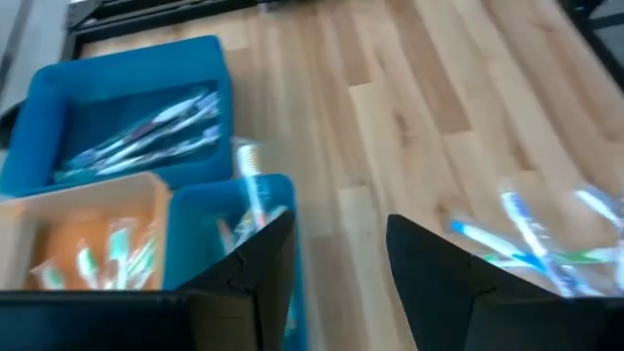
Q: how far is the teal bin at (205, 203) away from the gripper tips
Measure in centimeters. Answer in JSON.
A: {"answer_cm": 26.5}
